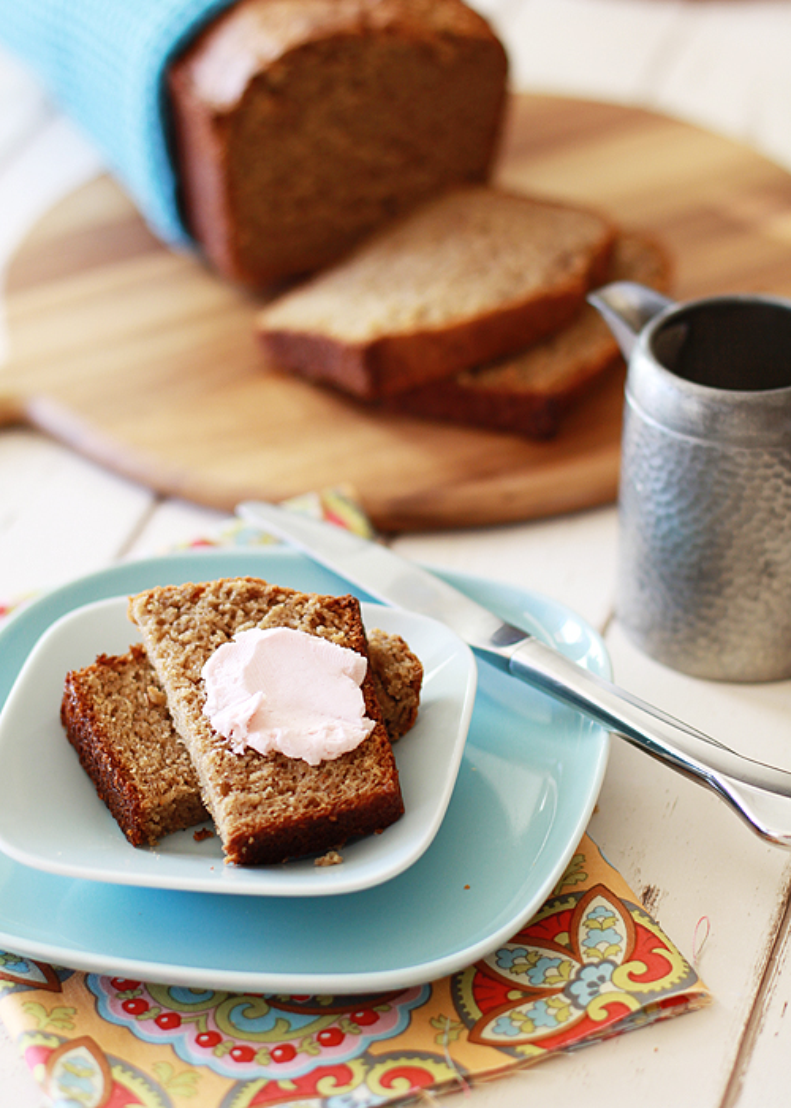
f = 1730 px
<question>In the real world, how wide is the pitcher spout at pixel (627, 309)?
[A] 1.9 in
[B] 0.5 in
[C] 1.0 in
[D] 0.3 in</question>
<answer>C</answer>
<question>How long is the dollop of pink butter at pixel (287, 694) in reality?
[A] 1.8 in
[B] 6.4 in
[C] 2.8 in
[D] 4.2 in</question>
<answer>A</answer>
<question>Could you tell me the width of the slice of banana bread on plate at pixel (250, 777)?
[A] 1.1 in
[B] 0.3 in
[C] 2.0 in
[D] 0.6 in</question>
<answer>C</answer>
